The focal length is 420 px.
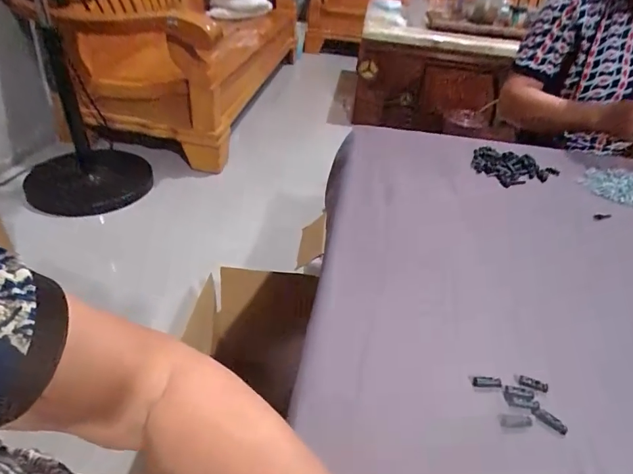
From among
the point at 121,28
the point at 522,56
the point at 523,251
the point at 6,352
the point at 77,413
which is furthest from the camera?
the point at 121,28

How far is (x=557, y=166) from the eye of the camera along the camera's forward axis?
2.599ft

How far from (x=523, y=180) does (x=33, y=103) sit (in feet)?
5.123

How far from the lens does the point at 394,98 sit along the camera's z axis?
8.853 feet

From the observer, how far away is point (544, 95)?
40.38 inches

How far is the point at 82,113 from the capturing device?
151.4 centimetres

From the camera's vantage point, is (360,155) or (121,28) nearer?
(360,155)

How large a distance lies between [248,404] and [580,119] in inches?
41.81

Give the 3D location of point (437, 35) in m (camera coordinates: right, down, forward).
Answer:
(0.612, -1.019, 2.105)

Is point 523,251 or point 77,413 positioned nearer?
point 77,413

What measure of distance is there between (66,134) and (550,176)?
1542mm

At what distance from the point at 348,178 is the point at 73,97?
1070 millimetres

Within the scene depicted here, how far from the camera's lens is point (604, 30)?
3.078 feet

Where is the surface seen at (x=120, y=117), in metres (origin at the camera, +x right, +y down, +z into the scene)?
(-0.781, -0.478, 1.662)

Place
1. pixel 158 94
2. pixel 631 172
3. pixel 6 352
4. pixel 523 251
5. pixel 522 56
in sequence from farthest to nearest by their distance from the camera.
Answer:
pixel 158 94 > pixel 522 56 > pixel 631 172 > pixel 523 251 > pixel 6 352

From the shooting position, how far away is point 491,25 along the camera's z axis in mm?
2193

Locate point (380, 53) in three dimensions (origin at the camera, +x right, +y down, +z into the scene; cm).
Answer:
(35.0, -99.6, 225.7)

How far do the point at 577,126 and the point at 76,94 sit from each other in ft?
5.001

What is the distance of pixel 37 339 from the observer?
0.712 feet

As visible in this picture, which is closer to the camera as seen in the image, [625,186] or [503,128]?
[625,186]

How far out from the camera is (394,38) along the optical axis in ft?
7.171

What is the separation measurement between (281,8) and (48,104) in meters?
1.672

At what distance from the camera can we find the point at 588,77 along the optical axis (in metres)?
0.953
